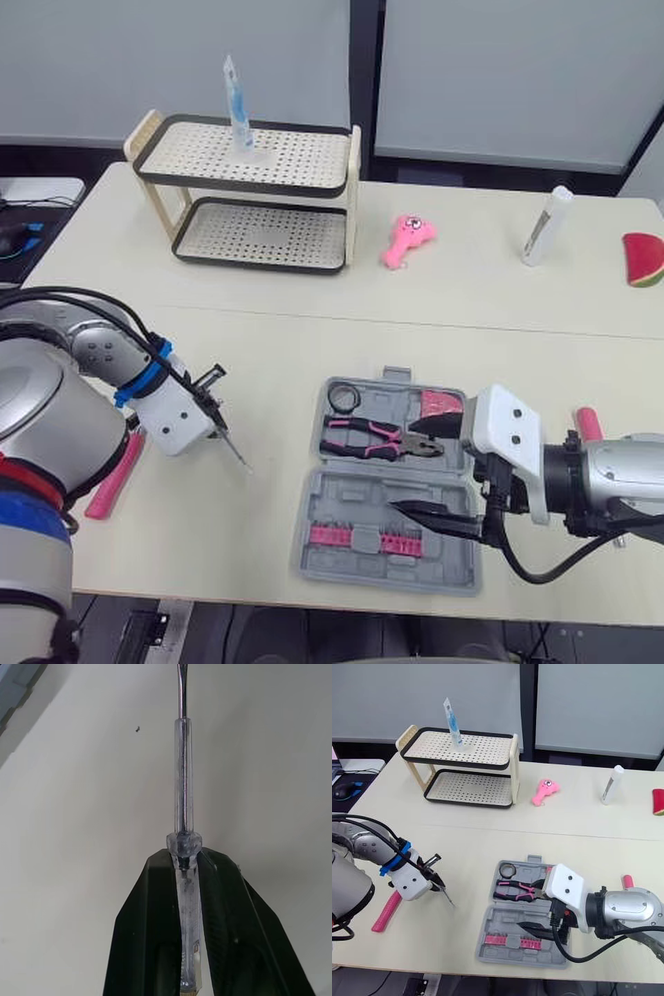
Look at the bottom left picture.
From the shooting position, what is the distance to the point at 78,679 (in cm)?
13.5

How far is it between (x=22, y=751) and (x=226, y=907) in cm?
14.0

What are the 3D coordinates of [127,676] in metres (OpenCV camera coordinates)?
(-0.018, -0.072, 0.126)

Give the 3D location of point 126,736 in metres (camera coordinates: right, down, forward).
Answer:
(-0.019, -0.046, 0.132)

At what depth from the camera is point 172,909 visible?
65 millimetres

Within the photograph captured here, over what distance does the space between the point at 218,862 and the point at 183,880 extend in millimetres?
24

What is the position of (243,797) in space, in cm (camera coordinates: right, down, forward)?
(3.6, -1.5, 12.7)

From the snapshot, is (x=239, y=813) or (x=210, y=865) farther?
(x=239, y=813)

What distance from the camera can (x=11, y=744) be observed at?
0.489ft

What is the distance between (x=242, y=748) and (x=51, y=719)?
0.099 metres

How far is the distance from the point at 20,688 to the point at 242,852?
140 millimetres

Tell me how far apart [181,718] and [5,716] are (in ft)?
0.325

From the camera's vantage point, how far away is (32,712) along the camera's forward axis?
0.143m

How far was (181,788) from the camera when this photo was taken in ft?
0.332

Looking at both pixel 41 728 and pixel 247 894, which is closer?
pixel 247 894

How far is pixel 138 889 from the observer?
0.245ft

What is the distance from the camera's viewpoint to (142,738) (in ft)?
0.423

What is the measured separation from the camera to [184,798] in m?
0.099

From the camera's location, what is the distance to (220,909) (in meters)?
0.067

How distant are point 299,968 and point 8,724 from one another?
170 mm
